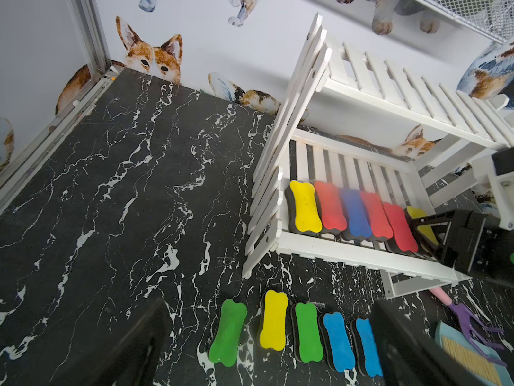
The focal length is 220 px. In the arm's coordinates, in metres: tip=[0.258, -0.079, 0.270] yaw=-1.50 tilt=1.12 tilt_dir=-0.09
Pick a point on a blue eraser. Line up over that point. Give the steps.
Blue eraser: at (357, 232)
Spot straight below the gripper: (209, 342)
Offset right in the picture ≈ 0.156 m
Offset up in the picture ≈ 0.107 m
Picture right, in the arm's axes = (cos(yaw), sin(yaw)) = (cos(-1.50), sin(-1.50)) = (0.071, -0.997)
Picture up, in the arm's axes = (-sin(yaw), cos(yaw)) = (0.997, 0.071)
Move = offset right × picture right + offset up × picture up = 0.156 × (0.071, -0.997) + 0.107 × (0.997, 0.071) = (0.118, -0.148) m
Goal = tip + move = (0.258, -0.079) + (0.118, -0.148) = (0.376, -0.227) m
Distance to move = √(0.118² + (-0.148)²) = 0.189 m
Lined up to begin with (within 0.02 m)? 0.189 ≥ 0.02, so no
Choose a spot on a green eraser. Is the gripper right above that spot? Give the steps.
Green eraser: at (224, 347)
Spot straight below the gripper: (209, 342)
Offset right in the picture ≈ 0.019 m
Offset up in the picture ≈ -0.006 m
Picture right, in the arm's axes = (cos(yaw), sin(yaw)) = (cos(-1.50), sin(-1.50)) = (0.071, -0.997)
Picture up, in the arm's axes = (-sin(yaw), cos(yaw)) = (0.997, 0.071)
Move = offset right × picture right + offset up × picture up = 0.019 × (0.071, -0.997) + (-0.006) × (0.997, 0.071) = (-0.005, -0.019) m
Goal = tip + move = (0.258, -0.079) + (-0.005, -0.019) = (0.253, -0.098) m
Distance to move = √((-0.005)² + (-0.019)²) = 0.01965 m
Lined up (within 0.02 m)? 0.01965 < 0.02, so yes
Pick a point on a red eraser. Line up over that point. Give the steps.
Red eraser: at (404, 243)
Spot straight below the gripper: (209, 342)
Offset right in the picture ≈ 0.231 m
Offset up in the picture ≈ 0.103 m
Picture right, in the arm's axes = (cos(yaw), sin(yaw)) = (cos(-1.50), sin(-1.50)) = (0.071, -0.997)
Picture up, in the arm's axes = (-sin(yaw), cos(yaw)) = (0.997, 0.071)
Move = offset right × picture right + offset up × picture up = 0.231 × (0.071, -0.997) + 0.103 × (0.997, 0.071) = (0.119, -0.223) m
Goal = tip + move = (0.258, -0.079) + (0.119, -0.223) = (0.377, -0.302) m
Distance to move = √(0.119² + (-0.223)²) = 0.253 m
Lined up to begin with (within 0.02 m)? 0.253 ≥ 0.02, so no
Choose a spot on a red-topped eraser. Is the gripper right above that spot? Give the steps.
Red-topped eraser: at (378, 221)
Spot straight below the gripper: (209, 342)
Offset right in the picture ≈ 0.197 m
Offset up in the picture ≈ 0.127 m
Picture right, in the arm's axes = (cos(yaw), sin(yaw)) = (cos(-1.50), sin(-1.50)) = (0.071, -0.997)
Picture up, in the arm's axes = (-sin(yaw), cos(yaw)) = (0.997, 0.071)
Move = offset right × picture right + offset up × picture up = 0.197 × (0.071, -0.997) + 0.127 × (0.997, 0.071) = (0.141, -0.187) m
Goal = tip + move = (0.258, -0.079) + (0.141, -0.187) = (0.399, -0.266) m
Distance to move = √(0.141² + (-0.187)²) = 0.234 m
Lined up (within 0.02 m)? 0.234 ≥ 0.02, so no
